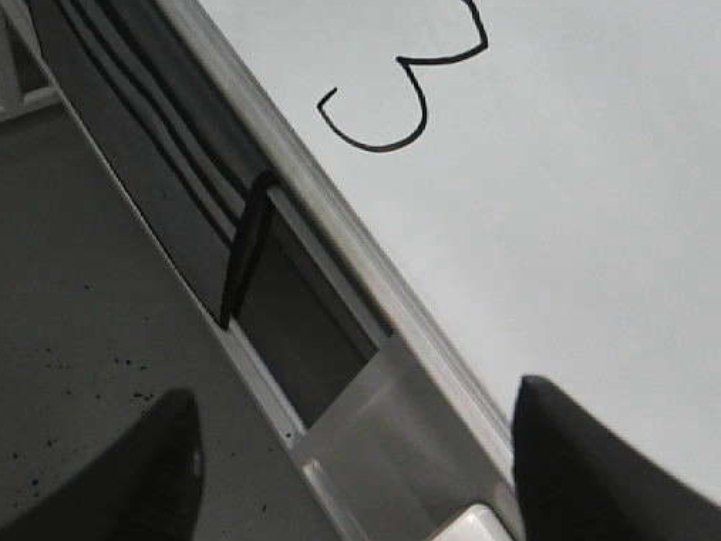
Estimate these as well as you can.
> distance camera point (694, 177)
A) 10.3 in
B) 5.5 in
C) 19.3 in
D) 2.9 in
A) 10.3 in
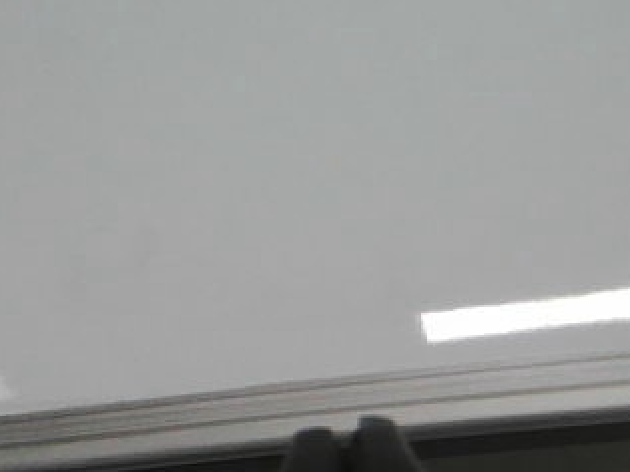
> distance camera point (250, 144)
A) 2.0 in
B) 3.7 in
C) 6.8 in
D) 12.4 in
D) 12.4 in
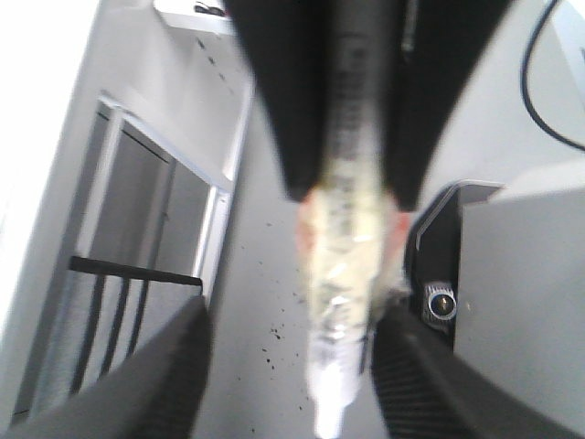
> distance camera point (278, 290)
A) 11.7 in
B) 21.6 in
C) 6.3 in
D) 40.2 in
D) 40.2 in
